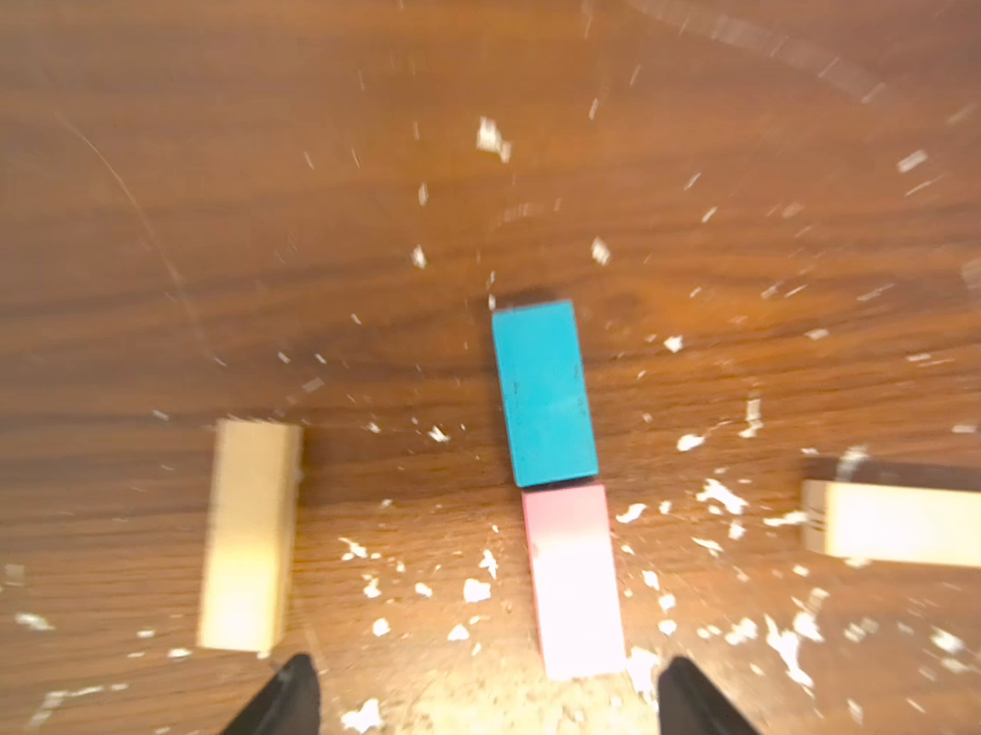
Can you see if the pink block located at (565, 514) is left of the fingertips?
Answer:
no
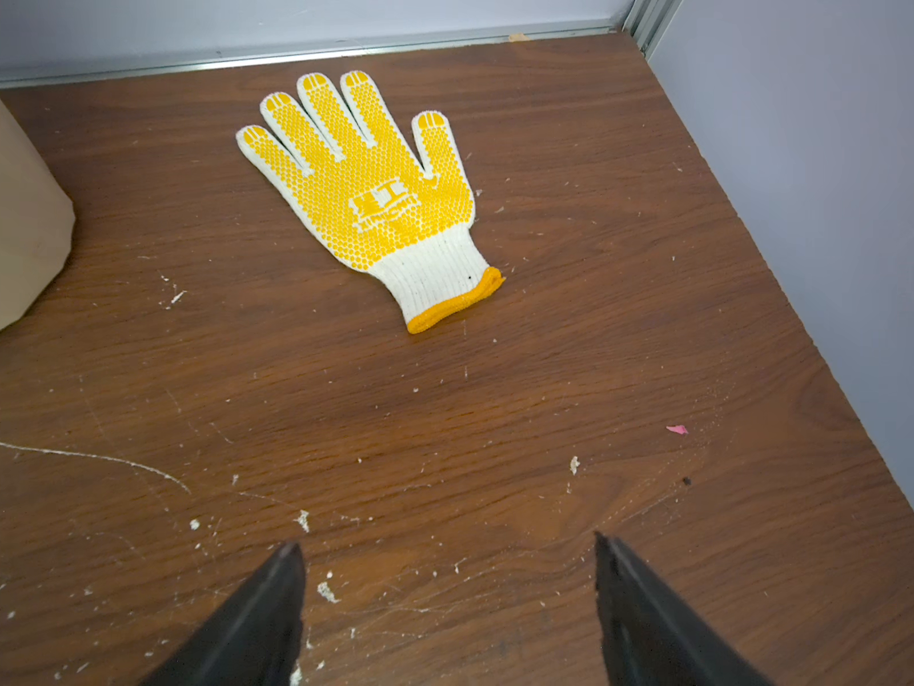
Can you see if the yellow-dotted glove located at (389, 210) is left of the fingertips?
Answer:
yes
